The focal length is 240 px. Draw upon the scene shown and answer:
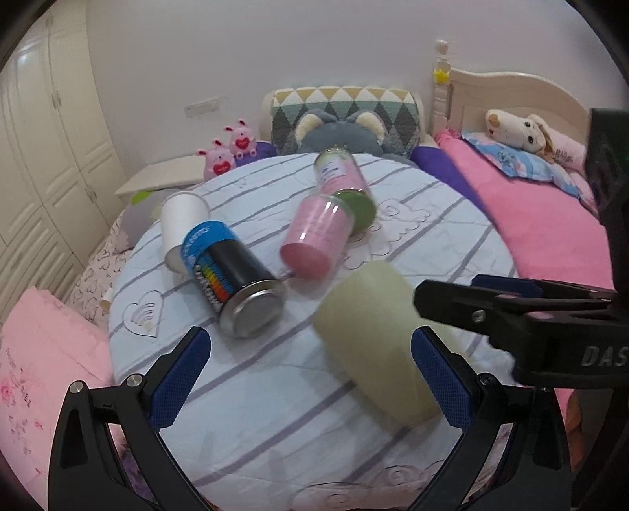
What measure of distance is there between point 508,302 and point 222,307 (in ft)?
0.564

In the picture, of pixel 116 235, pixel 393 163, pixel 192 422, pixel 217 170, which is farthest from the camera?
pixel 116 235

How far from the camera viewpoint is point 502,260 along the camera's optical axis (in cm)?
23.5

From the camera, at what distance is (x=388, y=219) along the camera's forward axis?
1.003ft

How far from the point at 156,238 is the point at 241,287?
0.815 ft

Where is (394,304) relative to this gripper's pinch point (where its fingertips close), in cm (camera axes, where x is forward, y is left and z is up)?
(1.7, -5.5, 0.6)

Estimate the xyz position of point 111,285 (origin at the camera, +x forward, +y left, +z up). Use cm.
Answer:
(83.9, 91.9, -12.6)

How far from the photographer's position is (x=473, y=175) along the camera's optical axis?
0.689 metres

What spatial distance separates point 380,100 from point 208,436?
1.163 m

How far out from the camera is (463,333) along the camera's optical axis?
0.181m

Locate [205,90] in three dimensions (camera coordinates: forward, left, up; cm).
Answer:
(102.2, 58.5, 94.5)

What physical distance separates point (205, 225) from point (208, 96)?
1292mm

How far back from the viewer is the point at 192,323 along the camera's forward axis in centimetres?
21.7

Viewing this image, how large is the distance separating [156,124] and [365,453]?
1.808 m

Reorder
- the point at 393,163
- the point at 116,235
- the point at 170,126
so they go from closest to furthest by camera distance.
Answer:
the point at 393,163 → the point at 116,235 → the point at 170,126

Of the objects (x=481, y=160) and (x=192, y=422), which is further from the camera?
(x=481, y=160)

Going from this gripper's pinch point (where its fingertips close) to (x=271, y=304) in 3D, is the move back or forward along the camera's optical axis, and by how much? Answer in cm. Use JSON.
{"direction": "forward", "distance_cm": 6.1}

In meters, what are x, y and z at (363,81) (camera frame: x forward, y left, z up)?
(0.915, -0.257, 0.853)

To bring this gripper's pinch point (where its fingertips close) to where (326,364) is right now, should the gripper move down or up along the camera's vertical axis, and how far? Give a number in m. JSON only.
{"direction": "down", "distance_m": 0.051}

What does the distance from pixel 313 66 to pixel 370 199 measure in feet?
3.521

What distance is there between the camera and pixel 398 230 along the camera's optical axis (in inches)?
11.39

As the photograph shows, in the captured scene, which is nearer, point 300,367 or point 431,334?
point 431,334

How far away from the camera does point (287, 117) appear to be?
941mm

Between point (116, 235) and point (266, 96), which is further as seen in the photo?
point (116, 235)

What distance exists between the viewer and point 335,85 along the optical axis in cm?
95.7

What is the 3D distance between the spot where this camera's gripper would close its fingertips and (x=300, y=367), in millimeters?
75

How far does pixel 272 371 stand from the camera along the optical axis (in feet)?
0.597
